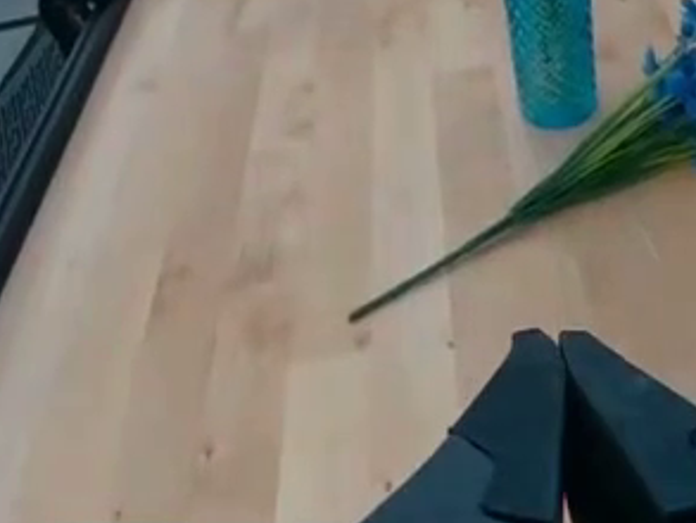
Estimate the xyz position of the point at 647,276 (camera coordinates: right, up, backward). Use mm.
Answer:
(172, -9, -423)

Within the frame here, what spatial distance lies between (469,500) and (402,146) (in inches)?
20.01

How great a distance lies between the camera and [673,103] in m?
0.459

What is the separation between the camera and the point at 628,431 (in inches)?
2.75

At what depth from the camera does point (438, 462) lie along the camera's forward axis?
67mm

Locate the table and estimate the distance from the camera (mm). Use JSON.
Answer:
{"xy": [260, 165], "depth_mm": 588}

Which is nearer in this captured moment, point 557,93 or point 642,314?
point 642,314

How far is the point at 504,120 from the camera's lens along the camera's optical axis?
548 millimetres

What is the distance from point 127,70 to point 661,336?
0.538 metres

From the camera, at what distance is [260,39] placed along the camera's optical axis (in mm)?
709

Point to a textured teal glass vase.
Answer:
(549,27)

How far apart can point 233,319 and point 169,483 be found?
0.349 feet

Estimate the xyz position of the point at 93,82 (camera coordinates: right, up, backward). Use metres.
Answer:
(-0.223, 0.161, -0.730)

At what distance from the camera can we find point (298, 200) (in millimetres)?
549

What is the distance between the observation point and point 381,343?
447 mm

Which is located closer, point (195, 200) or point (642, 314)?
point (642, 314)

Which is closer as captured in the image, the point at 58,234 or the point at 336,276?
the point at 336,276

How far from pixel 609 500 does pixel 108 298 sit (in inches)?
19.50

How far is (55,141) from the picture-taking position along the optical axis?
66.4cm
